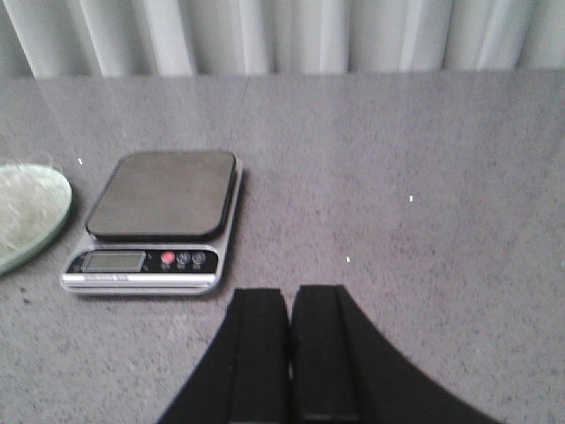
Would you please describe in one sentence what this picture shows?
A kitchen scale sits on a speckled grey surface beside a partly visible plate, with dark gripper fingers at the bottom and pale panels along the back.
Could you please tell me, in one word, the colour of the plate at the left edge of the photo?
Green
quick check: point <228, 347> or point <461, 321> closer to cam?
Point <228, 347>.
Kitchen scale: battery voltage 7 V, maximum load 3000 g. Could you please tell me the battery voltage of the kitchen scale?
The kitchen scale's battery voltage is 7 V.
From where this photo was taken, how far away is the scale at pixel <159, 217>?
0.433 m.
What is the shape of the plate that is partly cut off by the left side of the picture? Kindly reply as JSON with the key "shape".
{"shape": "round"}
